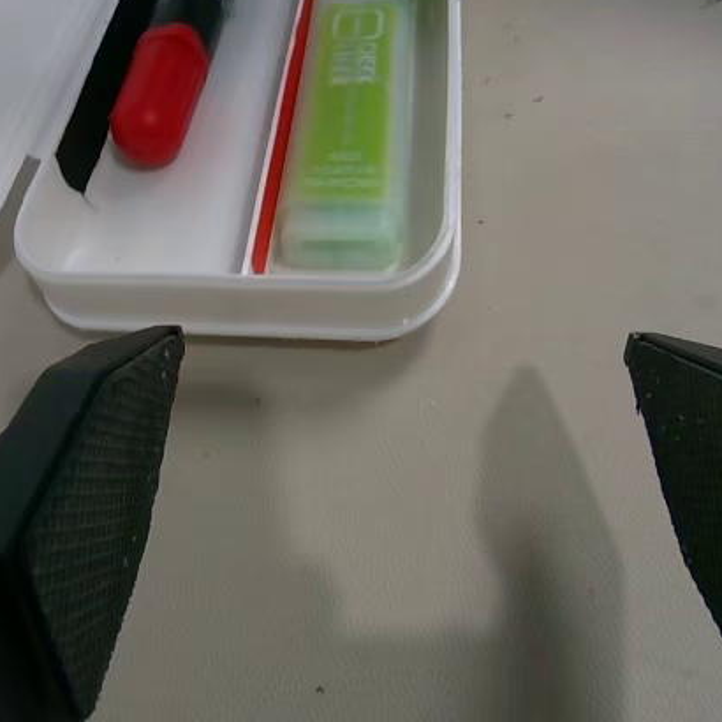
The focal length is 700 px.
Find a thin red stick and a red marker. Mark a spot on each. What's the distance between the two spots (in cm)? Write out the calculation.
Thin red stick: at (286, 125), depth ~ 15.4 cm
Red marker: at (157, 97), depth ~ 15.8 cm
Gap across the image ~ 3.1 cm
Depth gap = 15.8 - 15.4 = 0.4 cm
Straight-line distance = sqrt(gap across the image**2 + depth gap**2) = sqrt(3.1**2 + 0.4**2) = 3.1 cm
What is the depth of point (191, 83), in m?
0.17
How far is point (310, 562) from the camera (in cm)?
12.4
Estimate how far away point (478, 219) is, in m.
0.16
